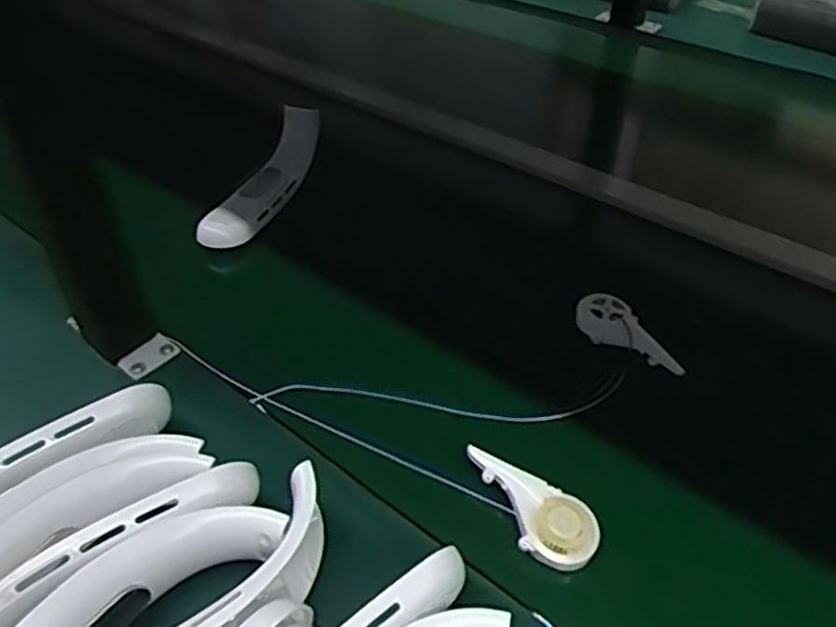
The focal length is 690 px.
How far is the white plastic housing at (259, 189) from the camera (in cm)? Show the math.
Edge pixels: (317, 111), (213, 251)
Actual size ≈ 17.6 cm
Size in pixels = sqrt((317 - 213)^2 + (251 - 111)^2) = 174 px
Distance from the camera = focal length * actual size / size in pixels = 690 * 17.6 / 174 = 69.8 cm
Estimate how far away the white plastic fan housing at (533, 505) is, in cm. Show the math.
Edge pixels: (467, 458), (600, 528)
Actual size ≈ 9.3 cm
Size in pixels = sqrt((600 - 467)^2 + (528 - 458)^2) = 150 px
Distance from the camera = focal length * actual size / size in pixels = 690 * 9.3 / 150 = 42.8 cm
